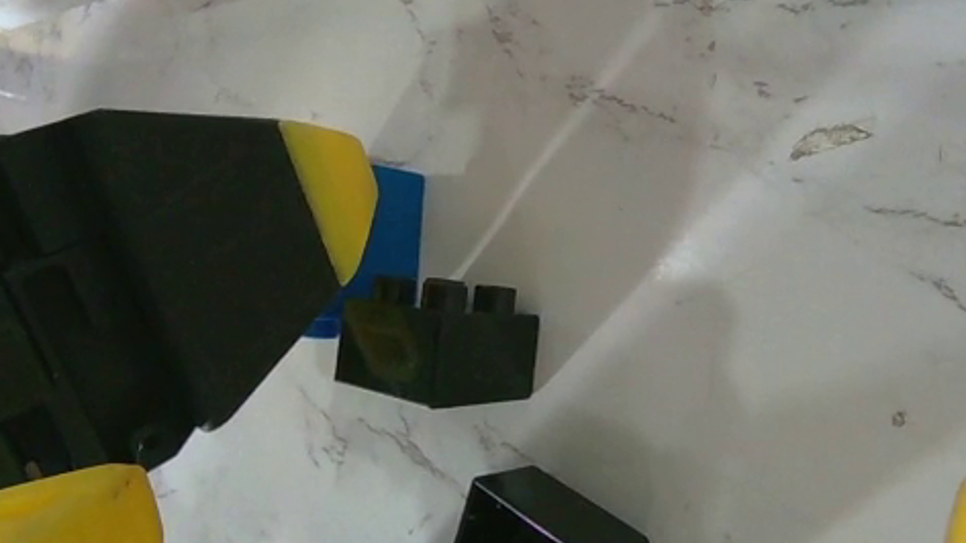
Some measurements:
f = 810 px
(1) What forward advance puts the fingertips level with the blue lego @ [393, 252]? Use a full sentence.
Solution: The blue lego @ [393, 252] lies ahead of the gripper tips, along the gripper axis, by 10.0 centimetres.
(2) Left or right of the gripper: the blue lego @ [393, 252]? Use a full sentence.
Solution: Relative to the gripper, the blue lego @ [393, 252] is on the left.
